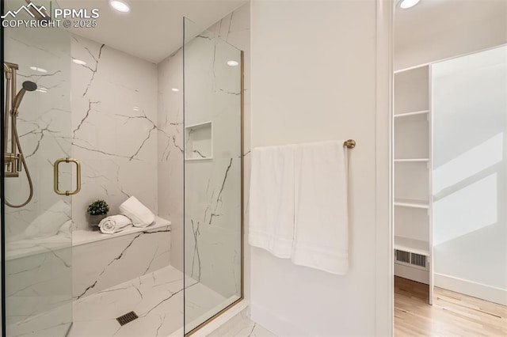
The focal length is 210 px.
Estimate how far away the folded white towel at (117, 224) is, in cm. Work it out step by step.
Edges: (99, 229), (130, 219)
Actual size ≈ 31.4 cm
Size in the image = √((130 - 99)² + (229 - 219)²) = 33 px
Distance from the camera = focal length × actual size / size in the image = 210 × 31.4 / 33 = 199.8 cm
